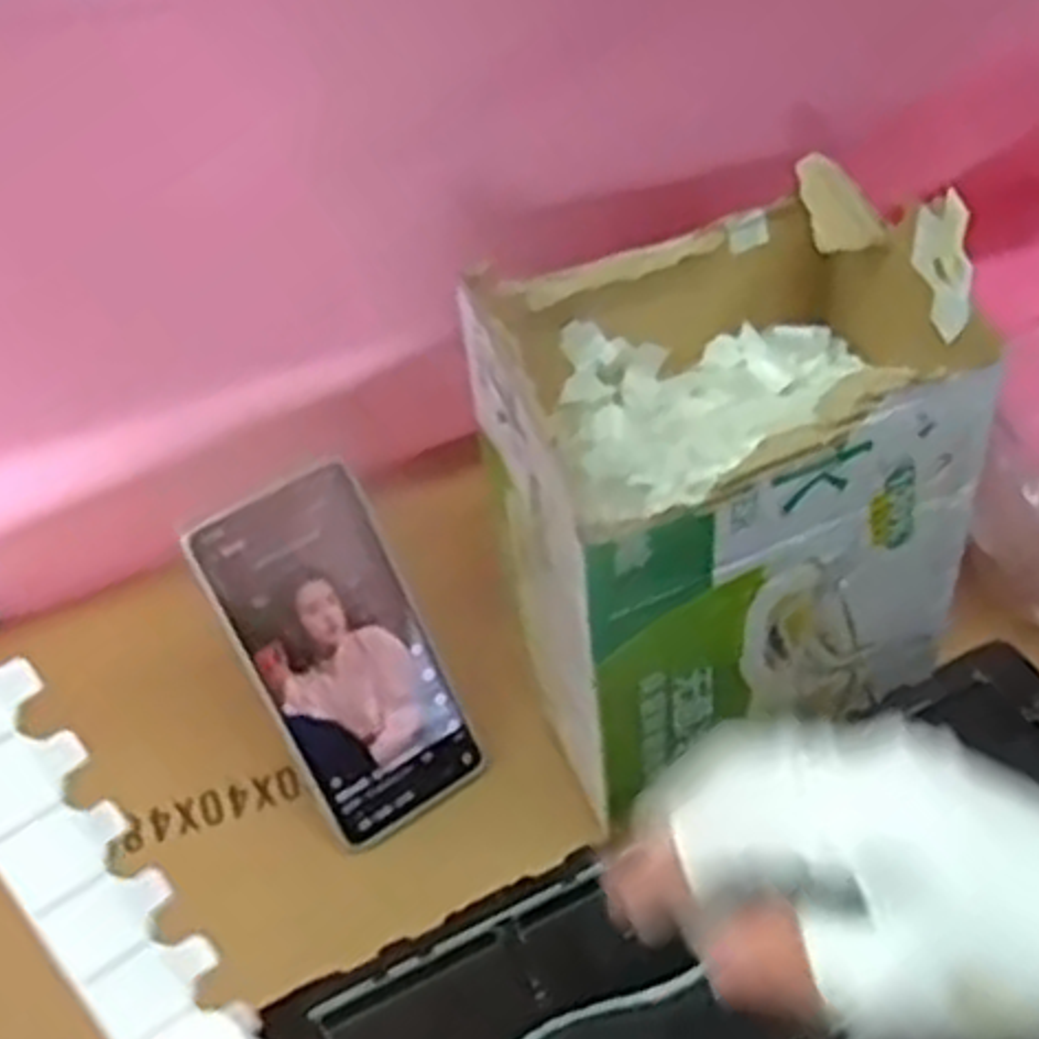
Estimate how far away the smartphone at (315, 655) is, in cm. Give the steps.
Edge pixels: (260, 495), (420, 815)
Physical size across the view ≈ 16.0 cm
Apparent size = √((420 − 260)² + (815 − 495)²) = 358 px
Focal length ≈ 1400 px
Distance from the camera = focal length × physical size / apparent size = 1400 × 16.0 / 358 = 62.6 cm
